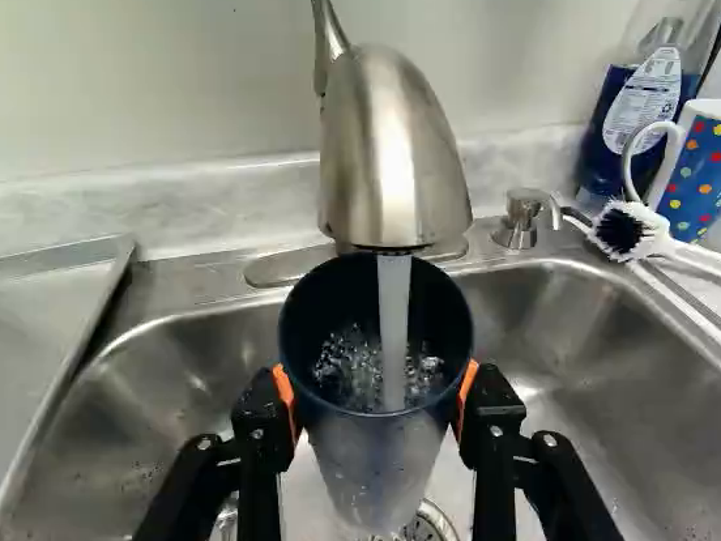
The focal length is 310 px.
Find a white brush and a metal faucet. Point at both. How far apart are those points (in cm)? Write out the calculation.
White brush: at (627, 230), depth: about 32.8 cm
Metal faucet: at (525, 201), depth: about 34.0 cm
Difference in the image plane: about 10.9 cm
Depth difference = 34.0 - 32.8 = 1.2 cm
Total distance = sqrt(difference in the image plane^2 + depth difference^2) = sqrt(10.9^2 + 1.2^2) = 11.0 cm
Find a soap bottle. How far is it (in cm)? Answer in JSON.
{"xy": [658, 62], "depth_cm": 30.7}
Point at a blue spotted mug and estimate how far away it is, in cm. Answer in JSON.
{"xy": [720, 140], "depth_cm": 27.9}
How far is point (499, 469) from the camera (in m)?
0.108
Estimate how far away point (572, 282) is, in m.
0.354
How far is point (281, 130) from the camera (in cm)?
35.8
